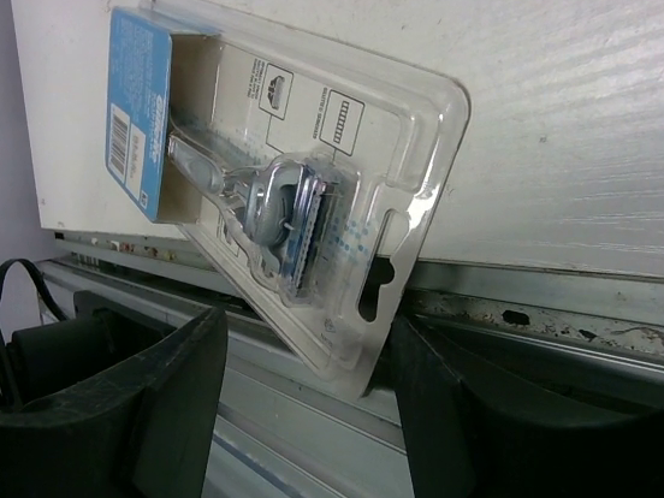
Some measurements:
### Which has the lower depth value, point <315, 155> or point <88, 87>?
point <315, 155>

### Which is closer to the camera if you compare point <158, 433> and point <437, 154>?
point <158, 433>

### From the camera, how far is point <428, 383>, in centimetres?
10.1 cm

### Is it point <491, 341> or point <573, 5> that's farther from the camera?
point <491, 341>

